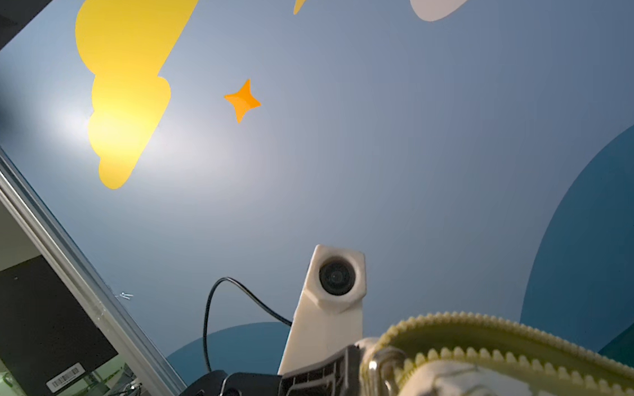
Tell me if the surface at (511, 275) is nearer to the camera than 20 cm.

no

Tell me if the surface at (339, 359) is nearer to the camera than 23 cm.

yes

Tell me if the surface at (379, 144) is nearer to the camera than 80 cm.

yes

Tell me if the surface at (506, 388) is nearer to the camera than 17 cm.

yes

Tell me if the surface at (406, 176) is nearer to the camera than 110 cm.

yes

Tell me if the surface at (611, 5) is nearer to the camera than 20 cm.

no

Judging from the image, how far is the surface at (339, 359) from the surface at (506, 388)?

7.7 cm

